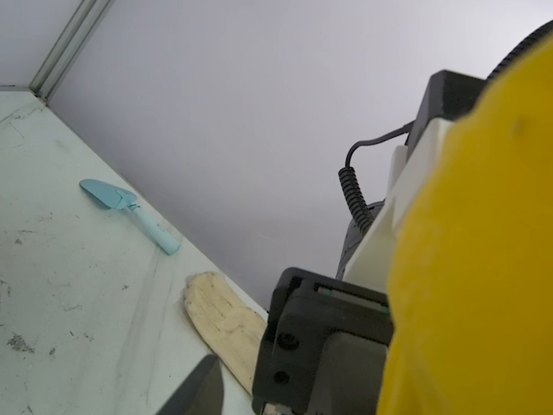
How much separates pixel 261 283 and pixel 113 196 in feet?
1.155

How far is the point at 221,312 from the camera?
698 mm

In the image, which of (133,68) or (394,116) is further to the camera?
(133,68)

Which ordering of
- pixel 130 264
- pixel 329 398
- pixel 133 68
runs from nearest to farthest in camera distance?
pixel 329 398, pixel 130 264, pixel 133 68

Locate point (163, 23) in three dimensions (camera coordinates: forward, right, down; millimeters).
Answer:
(761, -221, -349)

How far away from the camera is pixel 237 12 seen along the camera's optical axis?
2.353 ft

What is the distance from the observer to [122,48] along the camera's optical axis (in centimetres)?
80.0

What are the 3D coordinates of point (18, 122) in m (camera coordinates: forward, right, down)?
(0.720, -0.440, -0.144)

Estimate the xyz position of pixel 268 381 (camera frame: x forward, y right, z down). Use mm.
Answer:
(165, -2, 67)

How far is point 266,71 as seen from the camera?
73.9cm

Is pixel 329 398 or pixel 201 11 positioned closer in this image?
pixel 329 398

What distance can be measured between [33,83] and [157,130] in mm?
263

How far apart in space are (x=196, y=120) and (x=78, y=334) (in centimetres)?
42.8

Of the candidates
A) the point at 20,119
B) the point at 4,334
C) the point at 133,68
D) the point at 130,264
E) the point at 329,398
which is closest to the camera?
the point at 329,398

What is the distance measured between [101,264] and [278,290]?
54.7cm

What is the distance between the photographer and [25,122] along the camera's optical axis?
0.730 meters

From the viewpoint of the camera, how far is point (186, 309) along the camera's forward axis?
2.180ft

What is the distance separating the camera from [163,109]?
0.817m

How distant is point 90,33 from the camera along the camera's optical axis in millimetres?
802

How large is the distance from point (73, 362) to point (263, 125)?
0.472m

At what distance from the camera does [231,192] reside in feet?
2.730

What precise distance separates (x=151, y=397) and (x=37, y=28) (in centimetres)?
63.7
